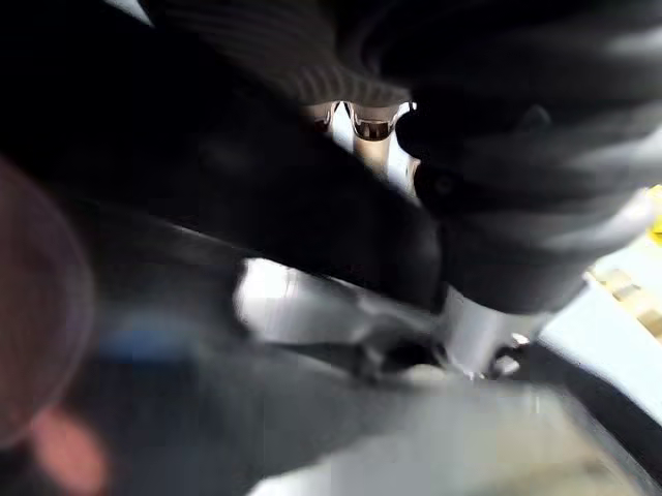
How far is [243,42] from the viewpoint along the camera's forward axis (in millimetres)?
71

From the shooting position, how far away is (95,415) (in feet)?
0.276

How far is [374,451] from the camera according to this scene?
107 mm

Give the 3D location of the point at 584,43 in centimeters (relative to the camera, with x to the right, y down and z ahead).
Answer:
(3.0, -2.7, 3.9)

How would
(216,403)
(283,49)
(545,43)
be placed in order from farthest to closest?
(216,403) → (283,49) → (545,43)

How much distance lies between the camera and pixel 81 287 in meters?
0.094

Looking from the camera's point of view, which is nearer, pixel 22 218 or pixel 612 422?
pixel 22 218

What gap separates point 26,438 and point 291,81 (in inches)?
4.26

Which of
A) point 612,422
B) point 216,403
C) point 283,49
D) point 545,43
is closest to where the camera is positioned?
point 545,43

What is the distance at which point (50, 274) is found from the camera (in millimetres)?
89

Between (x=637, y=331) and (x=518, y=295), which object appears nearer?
(x=518, y=295)

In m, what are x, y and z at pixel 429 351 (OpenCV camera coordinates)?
(0.035, 0.032, 0.123)

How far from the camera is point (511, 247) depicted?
63 mm

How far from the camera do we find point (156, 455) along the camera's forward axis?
84mm

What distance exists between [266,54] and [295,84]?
0.010 meters

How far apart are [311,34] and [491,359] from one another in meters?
0.090

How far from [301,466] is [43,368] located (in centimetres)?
7.4

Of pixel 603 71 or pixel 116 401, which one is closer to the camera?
pixel 603 71

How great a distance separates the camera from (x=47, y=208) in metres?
0.092

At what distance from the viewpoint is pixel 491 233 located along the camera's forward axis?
0.206 ft

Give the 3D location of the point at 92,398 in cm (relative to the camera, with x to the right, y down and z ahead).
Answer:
(-6.5, 3.5, 8.6)

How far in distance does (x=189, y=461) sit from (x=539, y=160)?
0.105m

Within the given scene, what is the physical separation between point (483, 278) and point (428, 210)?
20 millimetres
